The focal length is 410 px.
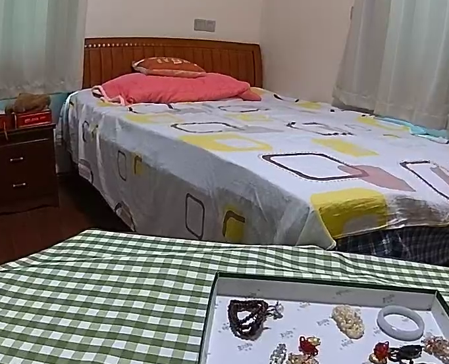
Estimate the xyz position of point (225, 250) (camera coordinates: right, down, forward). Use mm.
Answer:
(0, 117, 686)

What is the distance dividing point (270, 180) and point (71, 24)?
195.7cm

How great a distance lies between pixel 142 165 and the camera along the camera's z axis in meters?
1.368

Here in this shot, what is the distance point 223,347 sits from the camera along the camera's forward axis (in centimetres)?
44.1

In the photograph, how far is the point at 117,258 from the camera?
2.067ft

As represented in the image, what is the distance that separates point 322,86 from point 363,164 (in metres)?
1.646

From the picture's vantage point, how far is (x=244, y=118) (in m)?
1.719

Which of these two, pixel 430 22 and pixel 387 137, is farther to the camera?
pixel 430 22

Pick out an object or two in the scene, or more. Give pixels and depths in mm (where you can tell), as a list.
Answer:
- bed (281, 165): 977 mm
- cream bead bracelet (347, 319)
- dark bead bracelet (246, 315)
- pale bangle (399, 321)
- nightstand (17, 169): 2030 mm

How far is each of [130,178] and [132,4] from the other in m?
1.623

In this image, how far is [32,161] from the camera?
81.47 inches

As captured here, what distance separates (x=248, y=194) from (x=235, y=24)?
8.031ft

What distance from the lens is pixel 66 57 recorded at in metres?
2.257

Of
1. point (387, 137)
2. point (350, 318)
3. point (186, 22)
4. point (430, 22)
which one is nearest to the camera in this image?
point (350, 318)

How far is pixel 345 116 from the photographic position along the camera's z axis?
2117 millimetres

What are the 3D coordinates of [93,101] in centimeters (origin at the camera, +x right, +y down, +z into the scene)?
(-72.5, -47.7, 216.5)

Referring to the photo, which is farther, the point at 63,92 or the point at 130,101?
the point at 63,92

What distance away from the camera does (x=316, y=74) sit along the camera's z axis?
265.2 cm
